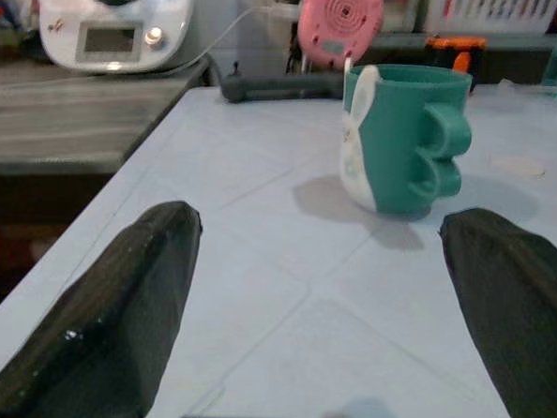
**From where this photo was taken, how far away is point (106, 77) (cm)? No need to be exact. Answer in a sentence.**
The estimated depth of point (106, 77) from the camera is 75 cm.

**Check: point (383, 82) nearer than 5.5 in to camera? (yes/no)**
no

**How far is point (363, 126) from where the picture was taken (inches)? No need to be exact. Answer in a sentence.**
Seen from the camera, point (363, 126) lies at a depth of 10 in.

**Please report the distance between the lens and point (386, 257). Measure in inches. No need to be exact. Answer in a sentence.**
In this image, the depth of point (386, 257) is roughly 9 in.

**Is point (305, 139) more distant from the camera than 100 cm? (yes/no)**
no

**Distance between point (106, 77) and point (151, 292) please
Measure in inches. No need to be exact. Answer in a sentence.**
The distance separating point (106, 77) and point (151, 292) is roughly 32 in.

